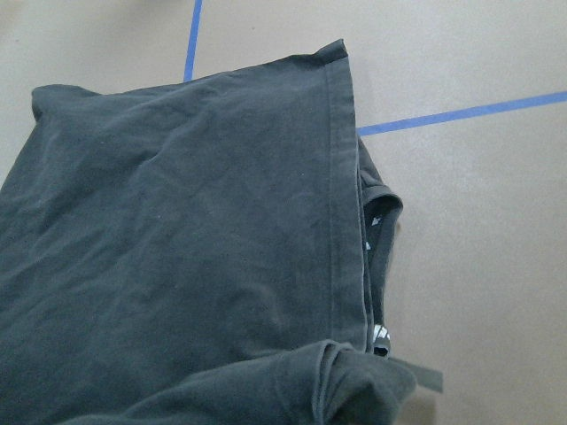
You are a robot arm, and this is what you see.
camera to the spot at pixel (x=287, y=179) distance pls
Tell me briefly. Looks like 0.327 m.
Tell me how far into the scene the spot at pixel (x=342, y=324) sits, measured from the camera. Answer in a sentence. Its depth is about 0.255 m.
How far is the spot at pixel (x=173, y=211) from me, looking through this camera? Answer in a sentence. I'd estimate 0.338 m.
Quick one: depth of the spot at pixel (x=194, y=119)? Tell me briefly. 0.390 m or so.
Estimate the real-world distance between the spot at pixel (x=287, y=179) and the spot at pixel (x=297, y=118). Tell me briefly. 0.065 m or so.
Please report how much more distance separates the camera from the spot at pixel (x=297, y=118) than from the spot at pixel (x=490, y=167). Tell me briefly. Roughly 0.054 m farther from the camera.
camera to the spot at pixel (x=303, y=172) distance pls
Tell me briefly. 0.328 m from the camera.
